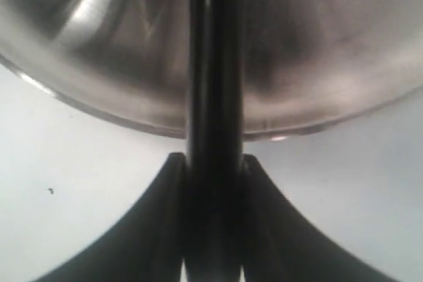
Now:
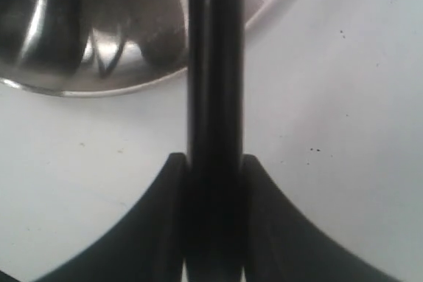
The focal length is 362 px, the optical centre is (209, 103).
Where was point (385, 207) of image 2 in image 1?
out of view
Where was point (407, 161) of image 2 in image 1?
out of view
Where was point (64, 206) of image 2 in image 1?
hidden
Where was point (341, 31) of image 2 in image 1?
out of view
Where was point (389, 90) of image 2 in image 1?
out of view
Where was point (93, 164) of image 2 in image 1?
hidden
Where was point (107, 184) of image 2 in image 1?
hidden
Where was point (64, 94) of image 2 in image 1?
moved
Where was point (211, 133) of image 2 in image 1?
moved
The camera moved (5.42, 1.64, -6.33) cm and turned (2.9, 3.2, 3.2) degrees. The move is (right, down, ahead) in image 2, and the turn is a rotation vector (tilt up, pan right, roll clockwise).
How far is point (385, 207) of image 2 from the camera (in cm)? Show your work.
Match in image 1: out of view, so can't triangulate
Depth ≈ 20.6 cm
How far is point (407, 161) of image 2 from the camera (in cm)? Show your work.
Match in image 1: out of view, so can't triangulate
Depth ≈ 19.9 cm
